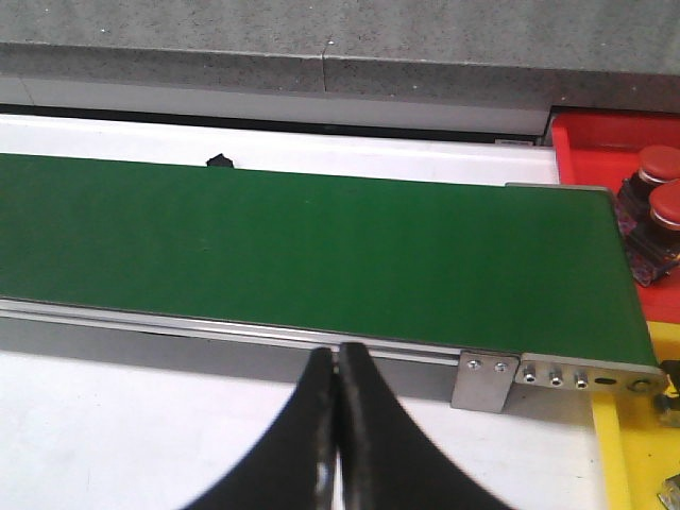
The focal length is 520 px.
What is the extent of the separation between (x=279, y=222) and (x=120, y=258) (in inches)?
4.49

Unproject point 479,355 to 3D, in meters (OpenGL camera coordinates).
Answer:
(0.084, -0.066, -0.308)

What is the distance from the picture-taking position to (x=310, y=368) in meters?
0.100

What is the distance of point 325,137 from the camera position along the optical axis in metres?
0.577

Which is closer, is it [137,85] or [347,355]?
[347,355]

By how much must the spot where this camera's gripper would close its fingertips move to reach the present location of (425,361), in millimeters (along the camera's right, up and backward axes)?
(52, -41, -206)

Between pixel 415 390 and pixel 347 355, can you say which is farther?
pixel 415 390

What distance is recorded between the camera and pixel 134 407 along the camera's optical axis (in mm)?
368

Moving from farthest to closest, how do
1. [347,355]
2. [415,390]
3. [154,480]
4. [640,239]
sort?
1. [640,239]
2. [415,390]
3. [154,480]
4. [347,355]

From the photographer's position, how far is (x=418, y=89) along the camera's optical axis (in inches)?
20.13

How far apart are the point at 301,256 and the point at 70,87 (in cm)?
41.2

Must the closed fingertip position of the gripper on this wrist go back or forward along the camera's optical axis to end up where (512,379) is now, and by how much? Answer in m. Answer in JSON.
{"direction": "forward", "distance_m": 0.202}

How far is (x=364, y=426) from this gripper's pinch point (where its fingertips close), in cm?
3.6

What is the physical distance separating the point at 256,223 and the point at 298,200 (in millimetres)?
38

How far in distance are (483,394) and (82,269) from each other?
0.283m

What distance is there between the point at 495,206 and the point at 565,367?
0.132 m

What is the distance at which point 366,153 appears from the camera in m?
0.554

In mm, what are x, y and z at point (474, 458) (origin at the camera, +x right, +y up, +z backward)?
(87, -136, -332)

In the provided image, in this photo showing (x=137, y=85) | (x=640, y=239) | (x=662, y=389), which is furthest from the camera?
(x=137, y=85)

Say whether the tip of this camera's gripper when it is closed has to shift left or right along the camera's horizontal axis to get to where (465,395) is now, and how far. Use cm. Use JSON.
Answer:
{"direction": "right", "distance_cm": 8.1}

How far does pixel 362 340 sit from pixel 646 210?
9.88 inches

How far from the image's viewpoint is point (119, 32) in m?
0.563

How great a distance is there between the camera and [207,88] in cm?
55.9

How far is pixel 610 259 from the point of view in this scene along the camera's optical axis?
13.80 inches

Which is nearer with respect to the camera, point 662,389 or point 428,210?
point 662,389

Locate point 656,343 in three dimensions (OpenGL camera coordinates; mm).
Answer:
(213, -67, -352)

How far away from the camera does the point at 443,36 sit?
520 mm
